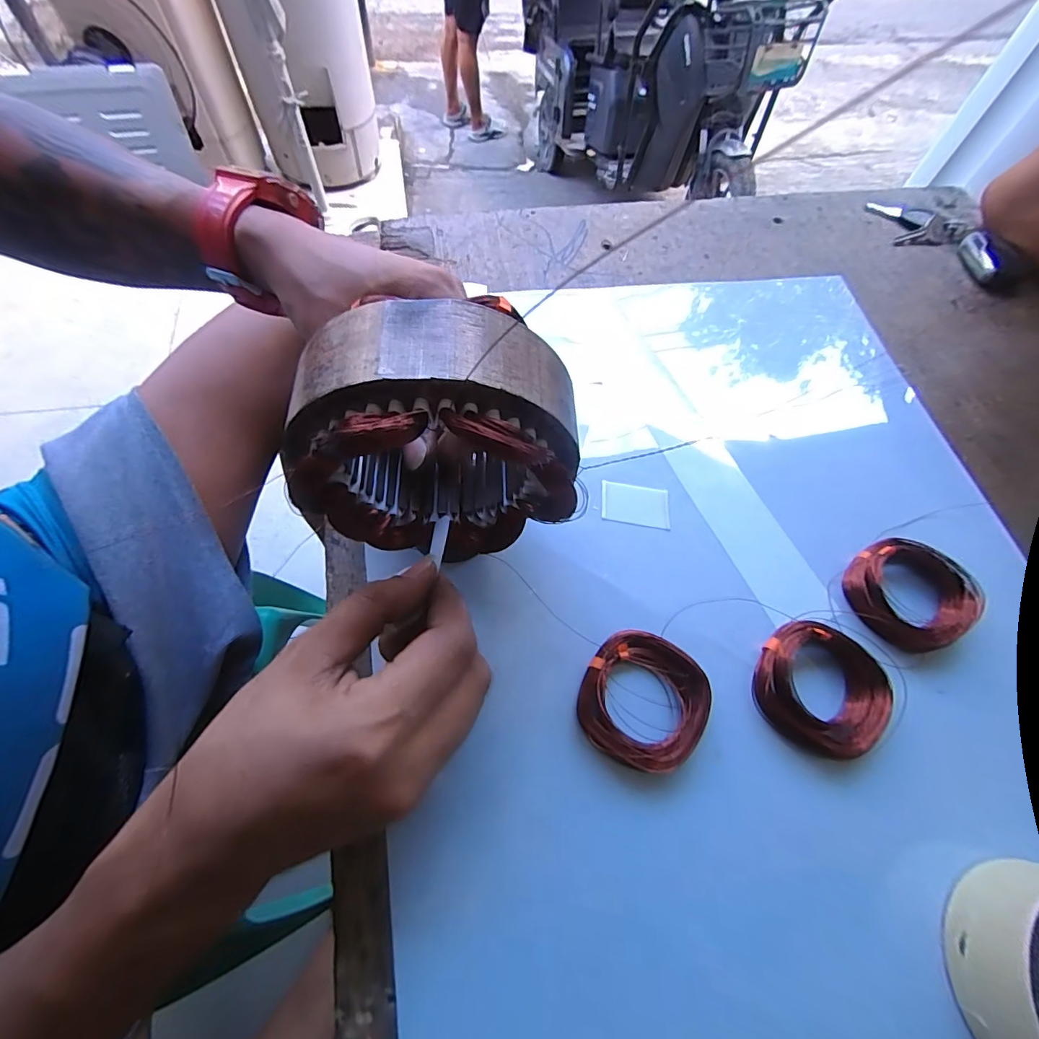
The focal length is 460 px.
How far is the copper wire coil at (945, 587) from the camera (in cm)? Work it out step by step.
Edges: (864, 548), (957, 640)
Physical span: about 7.6 cm
Span in pixels = sqrt((957 - 864)^2 + (640 - 548)^2) = 131 px
Depth = focal length * physical span / span in pixels = 460 * 7.6 / 131 = 26.7 cm
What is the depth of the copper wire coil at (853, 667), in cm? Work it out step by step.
Edges: (761, 649), (884, 731)
Physical span: about 7.8 cm
Span in pixels = sqrt((884 - 761)^2 + (731 - 649)^2) = 148 px
Depth = focal length * physical span / span in pixels = 460 * 7.8 / 148 = 24.2 cm
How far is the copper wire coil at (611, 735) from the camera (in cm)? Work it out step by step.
Edges: (584, 672), (704, 732)
Physical span: about 6.8 cm
Span in pixels = sqrt((704 - 584)^2 + (732 - 672)^2) = 134 px
Depth = focal length * physical span / span in pixels = 460 * 6.8 / 134 = 23.3 cm
